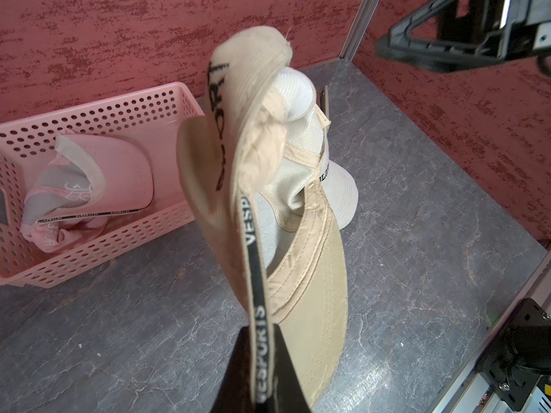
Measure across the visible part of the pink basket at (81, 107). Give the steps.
Actual size ≈ 26.0 cm
Edges: (73, 107), (110, 259)
Size in the image = √((110 − 73)² + (259 − 107)²) = 156 px
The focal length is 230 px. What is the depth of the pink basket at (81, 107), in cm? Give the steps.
Distance = focal length × actual size / size in the image = 230 × 26.0 / 156 = 38.3 cm
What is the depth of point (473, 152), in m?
0.619
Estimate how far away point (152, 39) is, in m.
0.449
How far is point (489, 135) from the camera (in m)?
0.578
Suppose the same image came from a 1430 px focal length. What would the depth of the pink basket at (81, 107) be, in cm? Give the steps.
Distance = focal length × actual size / size in the image = 1430 × 26.0 / 156 = 238.3 cm
